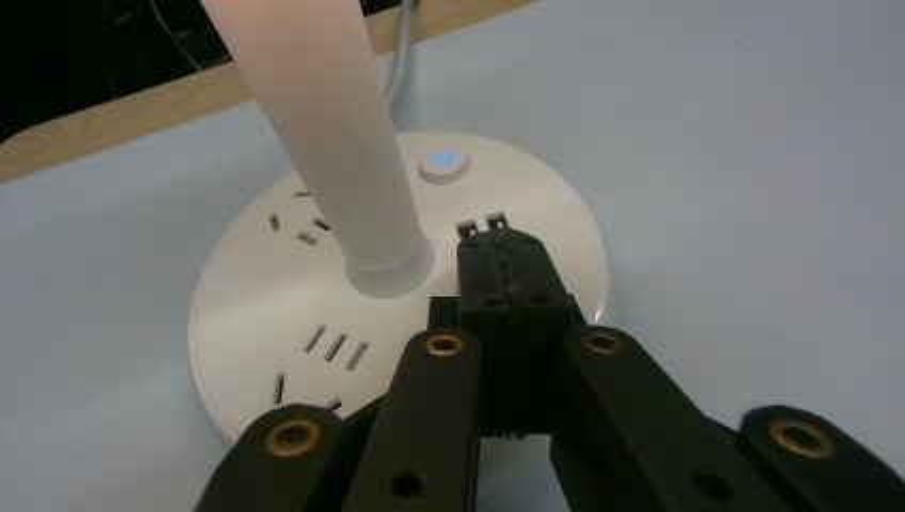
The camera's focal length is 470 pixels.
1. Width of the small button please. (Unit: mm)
16 millimeters.
